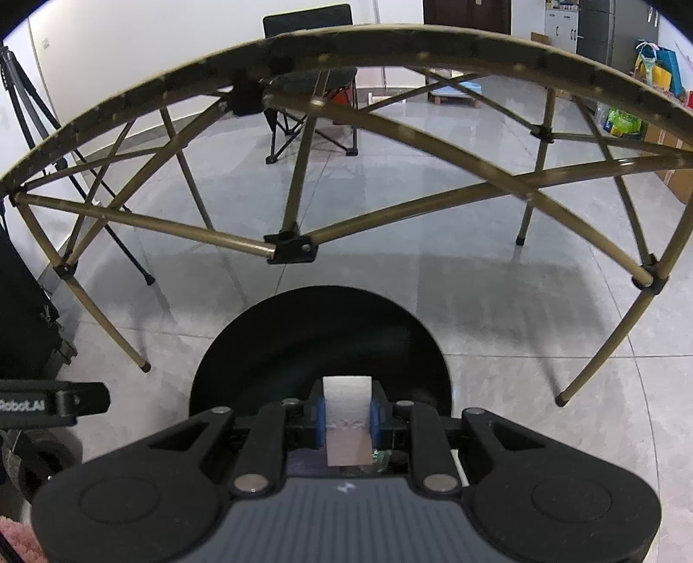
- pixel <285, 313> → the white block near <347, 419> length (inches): 8.6
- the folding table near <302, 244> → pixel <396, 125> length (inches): 5.6
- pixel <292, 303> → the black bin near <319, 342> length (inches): 2.6
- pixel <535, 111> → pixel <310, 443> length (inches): 92.4
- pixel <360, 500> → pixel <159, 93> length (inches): 7.9
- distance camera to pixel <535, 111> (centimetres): 153.9
